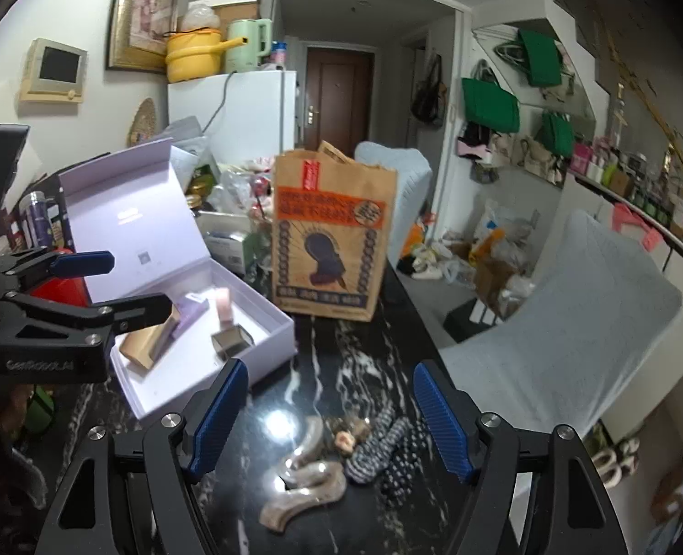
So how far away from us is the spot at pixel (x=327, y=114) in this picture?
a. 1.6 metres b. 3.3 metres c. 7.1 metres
b
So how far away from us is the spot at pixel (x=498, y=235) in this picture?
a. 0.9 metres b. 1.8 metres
b
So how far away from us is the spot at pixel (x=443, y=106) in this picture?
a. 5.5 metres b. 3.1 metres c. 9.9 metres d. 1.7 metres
d
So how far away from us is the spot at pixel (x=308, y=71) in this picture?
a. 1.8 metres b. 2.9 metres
b
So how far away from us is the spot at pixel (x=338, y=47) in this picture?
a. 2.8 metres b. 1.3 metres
a
